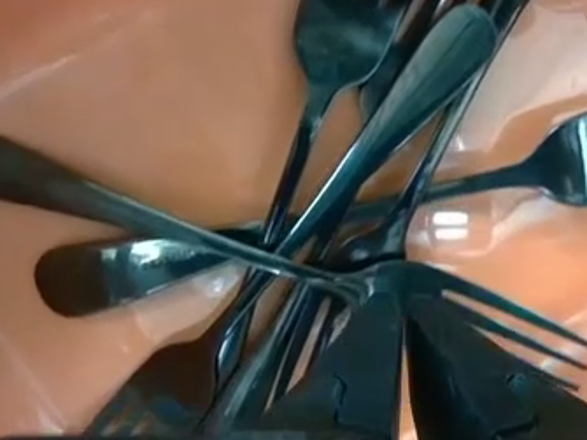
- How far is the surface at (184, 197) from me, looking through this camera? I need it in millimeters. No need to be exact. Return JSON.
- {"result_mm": 160}
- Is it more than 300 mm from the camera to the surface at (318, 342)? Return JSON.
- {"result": false}
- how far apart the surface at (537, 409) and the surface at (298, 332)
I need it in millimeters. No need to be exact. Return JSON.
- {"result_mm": 105}
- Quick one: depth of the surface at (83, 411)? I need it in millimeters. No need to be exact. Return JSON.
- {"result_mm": 173}
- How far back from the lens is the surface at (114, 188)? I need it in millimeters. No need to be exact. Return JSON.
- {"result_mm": 161}
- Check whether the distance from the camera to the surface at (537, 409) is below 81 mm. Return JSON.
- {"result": true}
